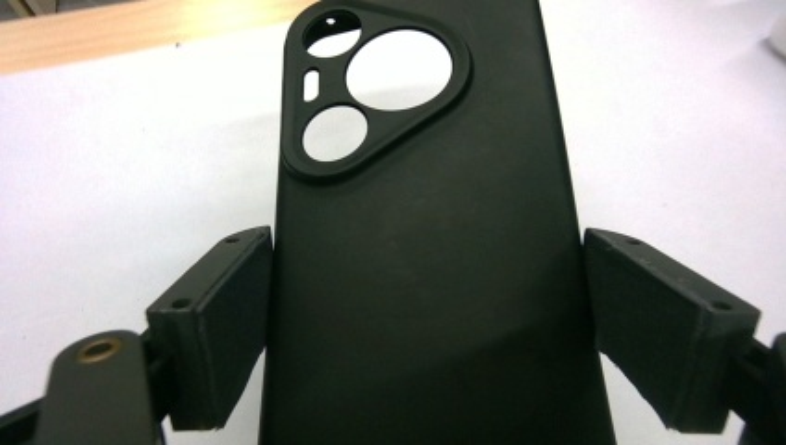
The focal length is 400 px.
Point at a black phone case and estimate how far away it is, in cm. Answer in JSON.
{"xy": [432, 351], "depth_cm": 8.4}
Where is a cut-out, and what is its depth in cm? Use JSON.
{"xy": [399, 69], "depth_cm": 25.1}
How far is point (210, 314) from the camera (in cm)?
6.5
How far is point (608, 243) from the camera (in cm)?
8.0
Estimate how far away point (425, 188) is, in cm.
8.9
